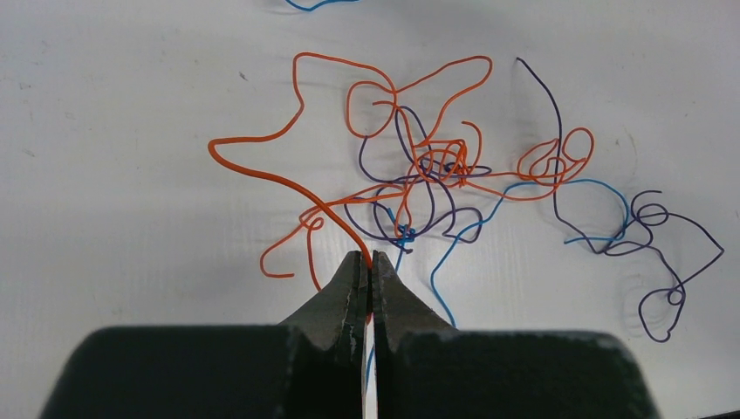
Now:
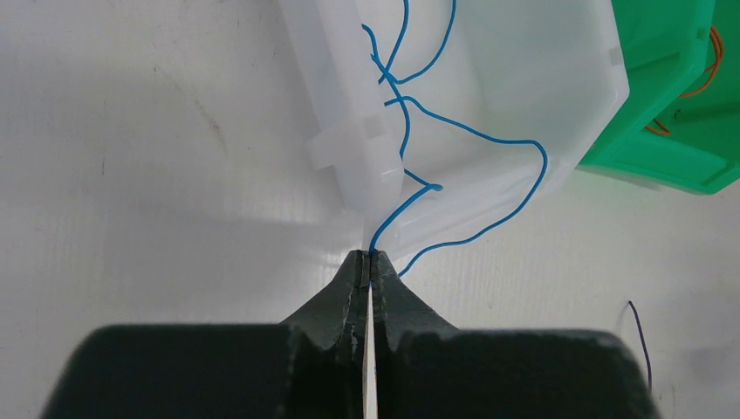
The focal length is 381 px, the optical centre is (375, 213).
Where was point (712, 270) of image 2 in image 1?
[654, 33]
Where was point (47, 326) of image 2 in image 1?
[92, 30]
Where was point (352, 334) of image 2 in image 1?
on the gripper
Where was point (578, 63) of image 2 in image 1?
out of view
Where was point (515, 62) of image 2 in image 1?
out of view
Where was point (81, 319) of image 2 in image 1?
[113, 27]
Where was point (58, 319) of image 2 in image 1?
[99, 26]
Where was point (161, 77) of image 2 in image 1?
out of view
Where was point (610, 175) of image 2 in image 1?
out of view
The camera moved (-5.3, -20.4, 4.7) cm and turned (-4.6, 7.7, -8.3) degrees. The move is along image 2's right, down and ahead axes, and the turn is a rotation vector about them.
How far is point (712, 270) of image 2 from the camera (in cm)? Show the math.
Match in image 1: (654, 33)
Lens distortion: small
Without the rotation = (654, 33) rotated by (4.6, -7.7, 8.3) degrees = (613, 49)
Parallax in y = 49 - 270 = -221 px
Pixels from centre = 49 - 213 = -164 px
Depth = (focal length × move down - pixels from centre × move ahead) / parallax = (381 × (-20.4) - (-164) × 4.7) / (-221) = (-7772.4 - (-770.8)) / (-221) = -7001.6 / (-221) = 31.7 cm
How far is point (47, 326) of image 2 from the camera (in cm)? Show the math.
Match in image 1: (92, 30)
Lens distortion: small
Without the rotation = (92, 30) rotated by (4.6, -7.7, 8.3) degrees = (24, -85)
Parallax in y = -85 - 326 = -411 px
Pixels from centre = -85 - 213 = -298 px
Depth = (focal length × move down - pixels from centre × move ahead) / parallax = (381 × (-20.4) - (-298) × 4.7) / (-411) = (-7772.4 - (-1400.6)) / (-411) = -6371.8 / (-411) = 15.5 cm
